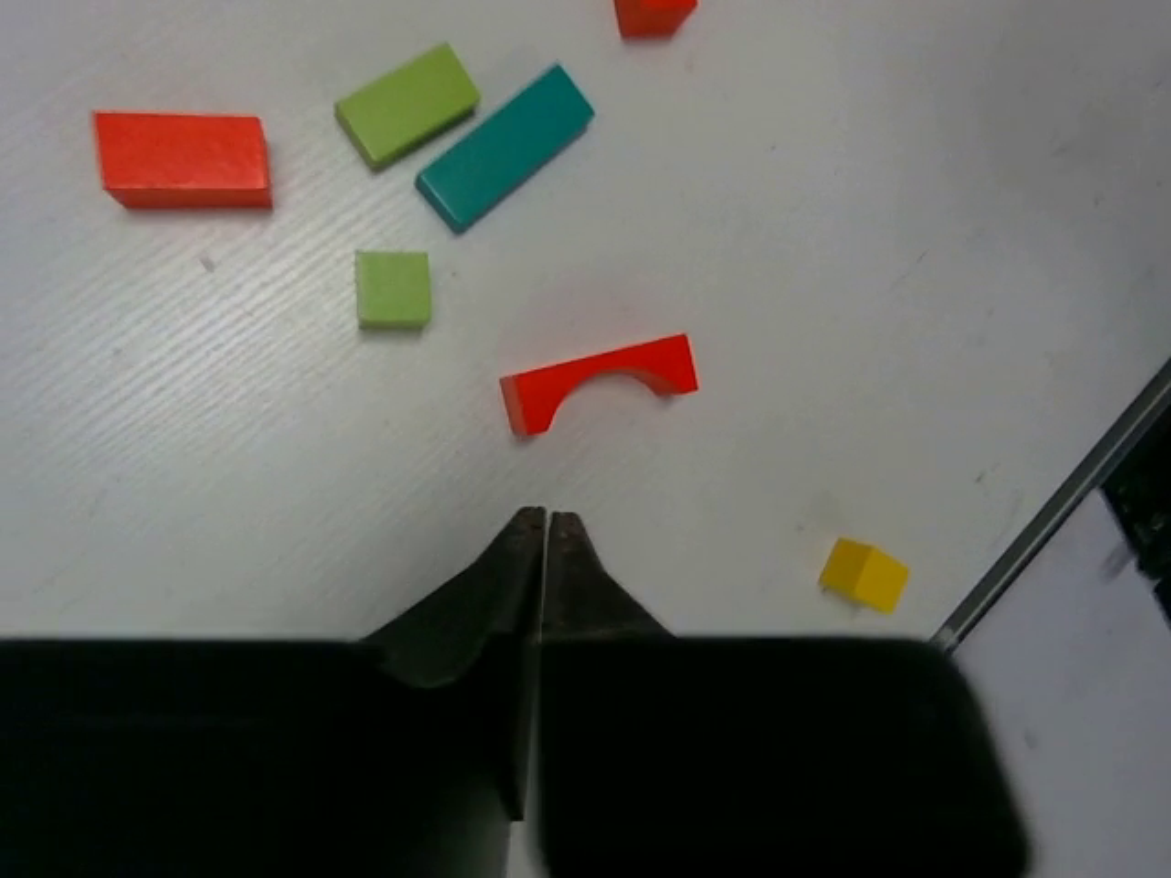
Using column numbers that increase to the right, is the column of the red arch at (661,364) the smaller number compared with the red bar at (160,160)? no
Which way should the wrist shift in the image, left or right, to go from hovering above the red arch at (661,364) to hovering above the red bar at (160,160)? left
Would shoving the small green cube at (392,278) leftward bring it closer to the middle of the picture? no
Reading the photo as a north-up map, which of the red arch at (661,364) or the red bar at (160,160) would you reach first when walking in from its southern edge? the red arch
